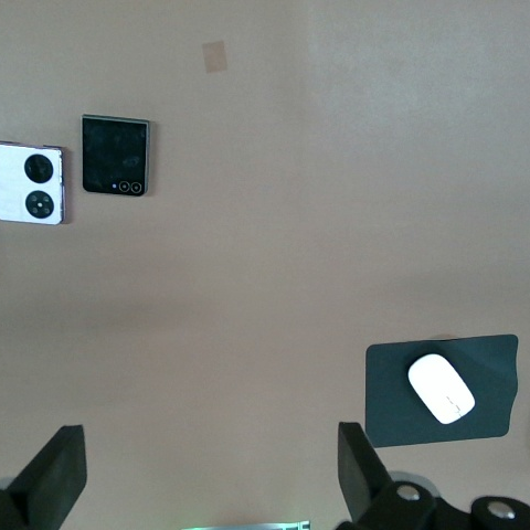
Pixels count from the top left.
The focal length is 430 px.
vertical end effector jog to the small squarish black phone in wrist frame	16.1 centimetres up
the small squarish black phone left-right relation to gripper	left
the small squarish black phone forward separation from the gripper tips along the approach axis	32.5 centimetres
